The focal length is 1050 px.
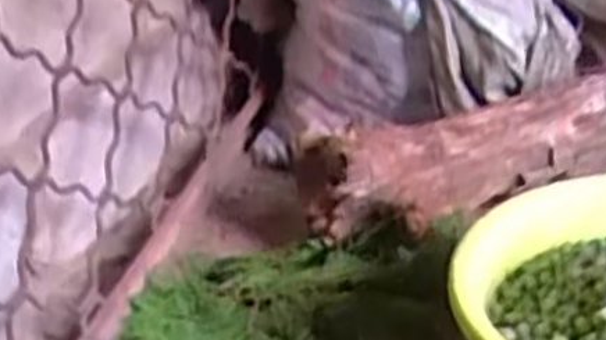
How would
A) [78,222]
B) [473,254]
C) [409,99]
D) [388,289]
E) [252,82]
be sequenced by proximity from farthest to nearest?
1. [252,82]
2. [409,99]
3. [78,222]
4. [388,289]
5. [473,254]

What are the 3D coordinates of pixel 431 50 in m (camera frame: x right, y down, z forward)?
(0.178, -0.165, 1.454)

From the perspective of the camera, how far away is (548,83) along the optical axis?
1.417 metres

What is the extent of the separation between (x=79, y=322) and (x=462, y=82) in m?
0.601

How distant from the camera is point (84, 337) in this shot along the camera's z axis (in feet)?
3.875

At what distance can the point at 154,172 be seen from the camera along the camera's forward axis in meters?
1.538

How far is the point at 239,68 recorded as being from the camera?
5.535ft

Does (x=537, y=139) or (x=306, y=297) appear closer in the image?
(x=306, y=297)

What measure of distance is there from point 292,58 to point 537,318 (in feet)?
2.322

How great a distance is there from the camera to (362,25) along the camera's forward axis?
151.6cm

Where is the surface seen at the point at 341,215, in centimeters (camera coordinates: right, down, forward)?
(4.9, 5.8, 133.3)

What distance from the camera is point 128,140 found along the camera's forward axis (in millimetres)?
1377

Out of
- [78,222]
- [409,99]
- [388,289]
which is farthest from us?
[409,99]

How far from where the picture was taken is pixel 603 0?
4.653 ft

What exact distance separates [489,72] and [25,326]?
0.685 metres

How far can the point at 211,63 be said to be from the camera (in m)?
1.605

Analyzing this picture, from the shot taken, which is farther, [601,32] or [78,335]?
[601,32]

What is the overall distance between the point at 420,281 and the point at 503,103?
0.328 metres

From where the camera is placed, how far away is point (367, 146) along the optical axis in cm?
132.7

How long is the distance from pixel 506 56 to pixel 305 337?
501 millimetres

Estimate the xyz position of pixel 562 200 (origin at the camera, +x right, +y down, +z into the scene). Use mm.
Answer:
(287, 34, 1151)

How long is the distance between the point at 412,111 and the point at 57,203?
0.533 metres

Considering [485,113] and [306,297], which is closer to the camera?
[306,297]
